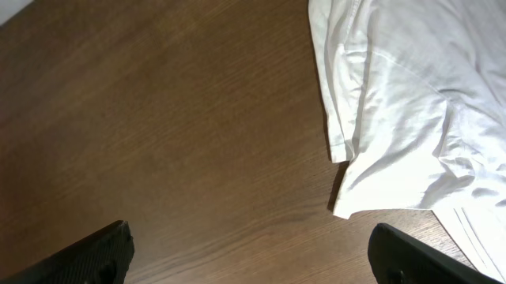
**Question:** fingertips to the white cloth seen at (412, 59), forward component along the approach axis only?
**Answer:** ~225 millimeters

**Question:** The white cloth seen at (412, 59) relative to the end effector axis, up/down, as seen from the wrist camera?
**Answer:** up: 36 millimeters

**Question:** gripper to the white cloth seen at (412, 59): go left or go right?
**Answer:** right

